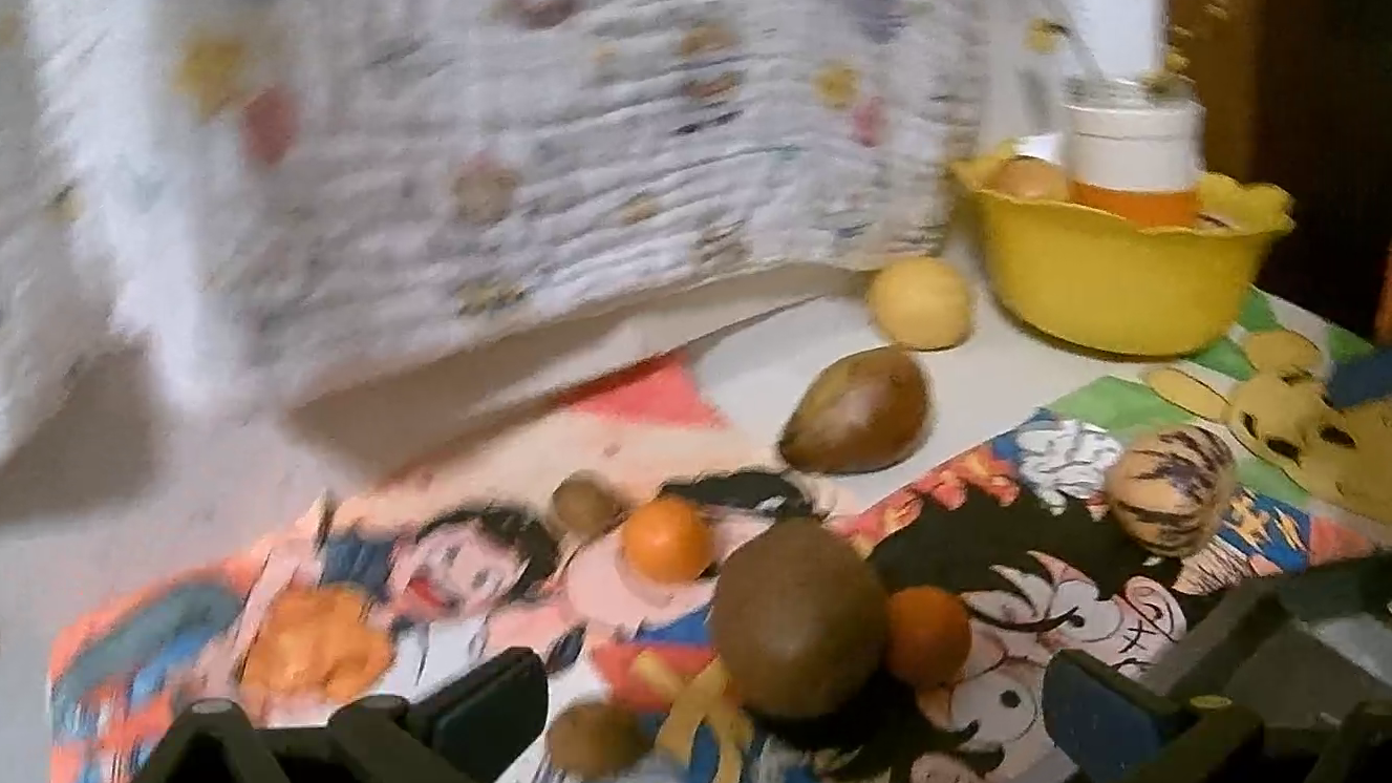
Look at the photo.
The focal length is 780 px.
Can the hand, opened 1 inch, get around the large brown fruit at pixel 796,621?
no

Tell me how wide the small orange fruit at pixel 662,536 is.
About 1.3 inches.

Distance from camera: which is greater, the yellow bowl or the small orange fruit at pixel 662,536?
That's the yellow bowl.

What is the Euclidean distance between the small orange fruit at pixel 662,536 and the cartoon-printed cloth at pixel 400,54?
About 8.5 inches.

